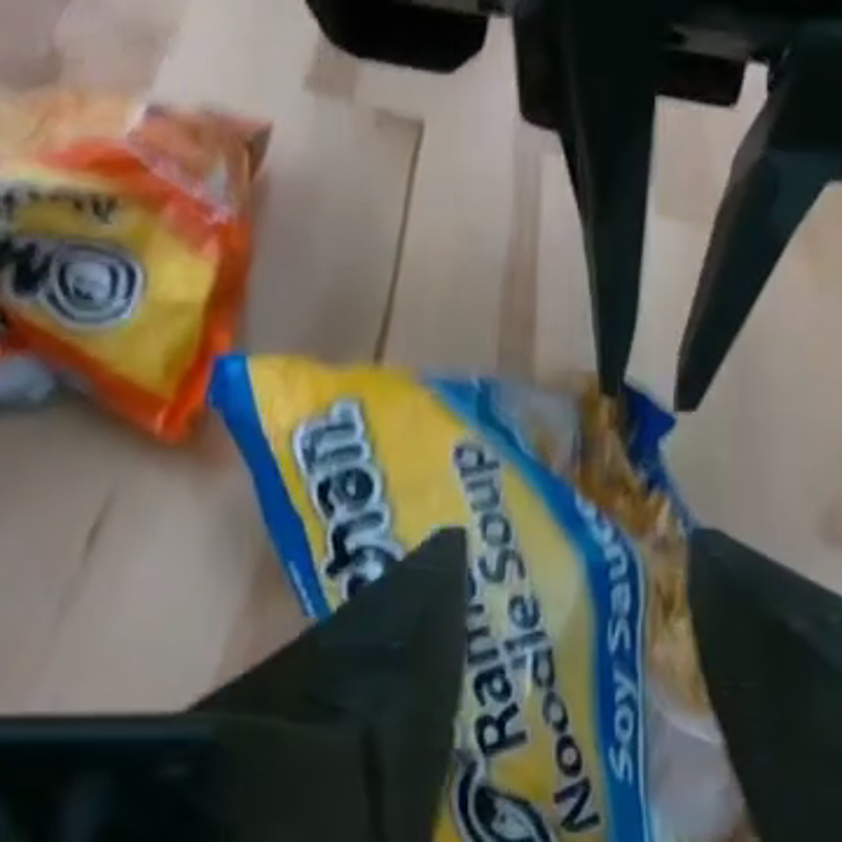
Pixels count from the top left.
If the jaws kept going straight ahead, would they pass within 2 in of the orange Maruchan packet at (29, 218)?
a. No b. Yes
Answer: a
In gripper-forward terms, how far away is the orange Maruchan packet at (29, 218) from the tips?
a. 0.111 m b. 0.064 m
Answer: b
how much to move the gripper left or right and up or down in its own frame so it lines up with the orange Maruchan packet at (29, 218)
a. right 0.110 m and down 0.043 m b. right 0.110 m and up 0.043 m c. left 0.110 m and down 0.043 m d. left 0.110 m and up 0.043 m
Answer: d
